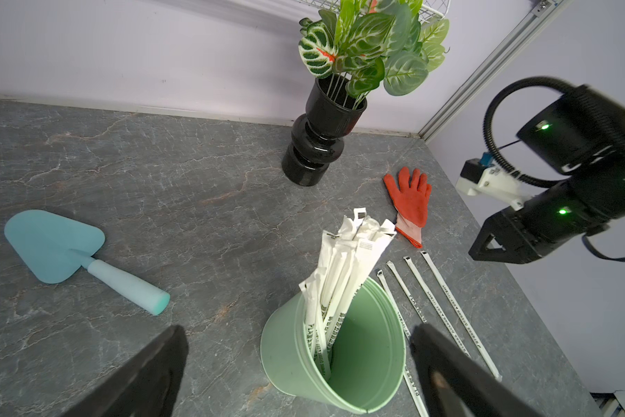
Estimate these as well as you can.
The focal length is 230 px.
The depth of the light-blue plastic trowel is 28.6 cm.
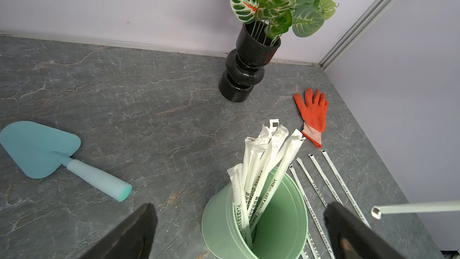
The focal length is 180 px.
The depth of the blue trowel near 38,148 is 27.6 cm.
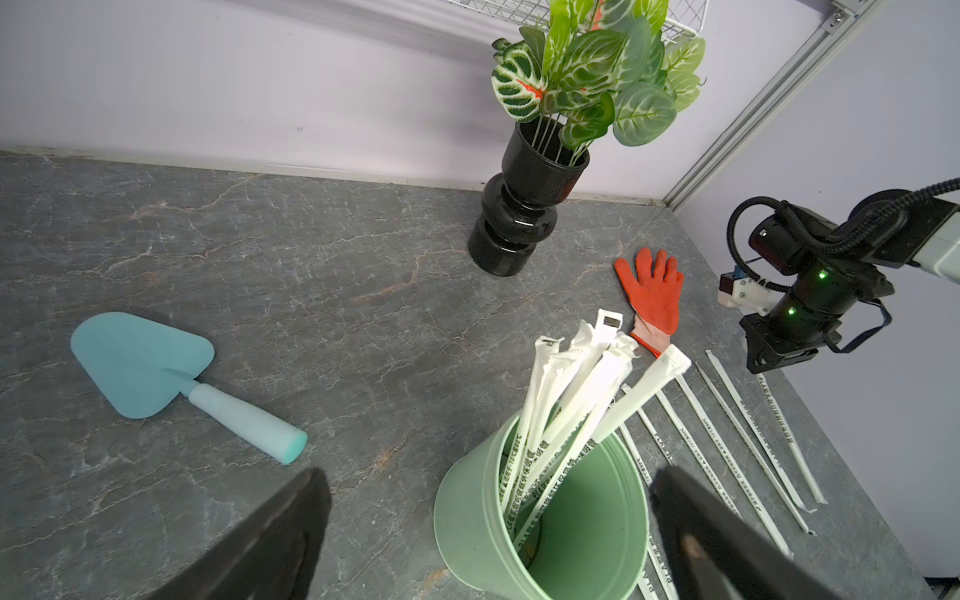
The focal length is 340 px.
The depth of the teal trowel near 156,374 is 28.7 cm.
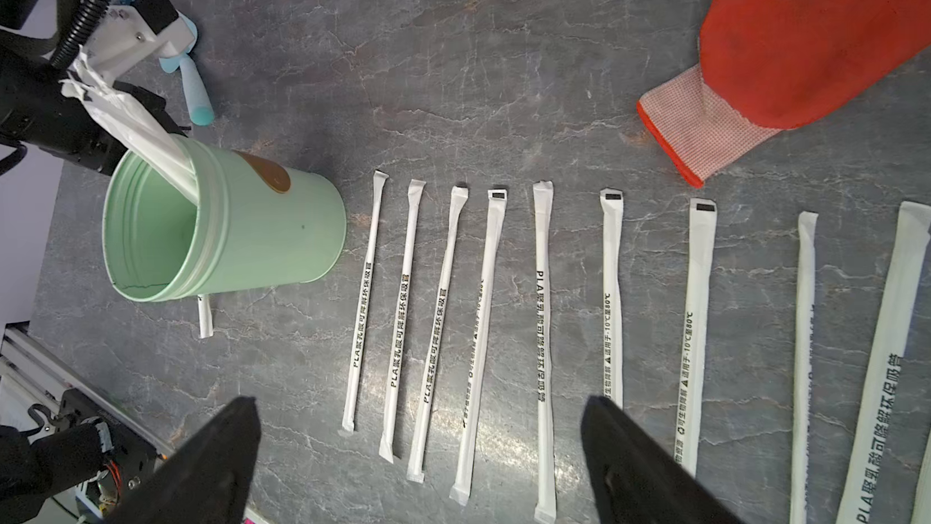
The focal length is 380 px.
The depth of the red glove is 23.2 cm.
